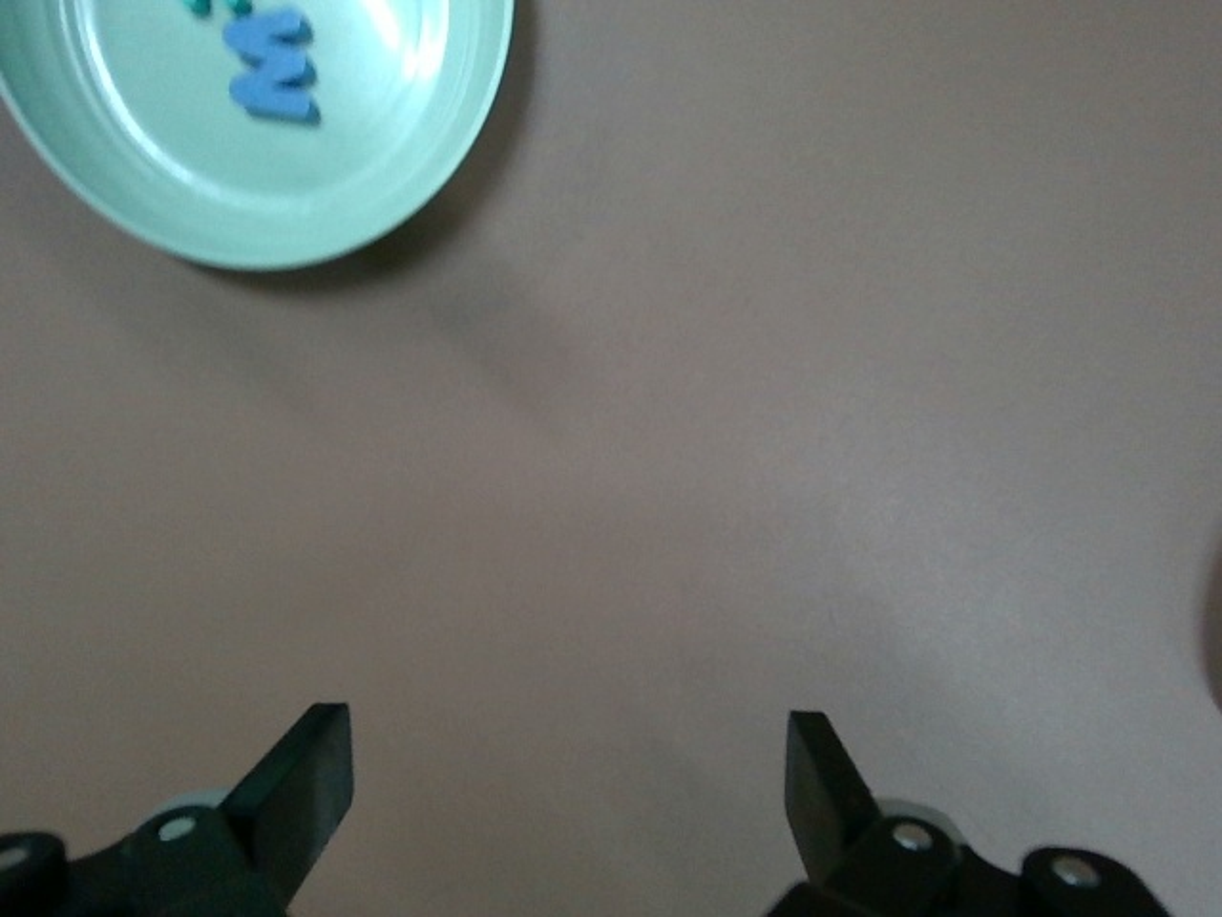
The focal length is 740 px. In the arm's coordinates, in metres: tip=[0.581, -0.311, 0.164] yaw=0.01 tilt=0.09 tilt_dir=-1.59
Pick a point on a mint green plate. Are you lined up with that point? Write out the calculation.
Mint green plate: at (117, 85)
Spot straight below the gripper: (594, 538)
Offset right in the picture ≈ -0.184 m
Offset up in the picture ≈ 0.190 m
Picture right, in the arm's axes = (cos(yaw), sin(yaw)) = (cos(0.01), sin(0.01)) = (1.000, 0.010)
Picture up, in the arm's axes = (-sin(yaw), cos(yaw)) = (-0.010, 1.000)
Move = offset right × picture right + offset up × picture up = -0.184 × (1.000, 0.010) + 0.190 × (-0.010, 1.000) = (-0.186, 0.188) m
New position = tip + move = (0.581, -0.311) + (-0.186, 0.188) = (0.395, -0.123) m
Length of the move = √((-0.186)² + 0.188²) = 0.264 m
Lined up (within 0.02 m)? 0.264 ≥ 0.02, so no
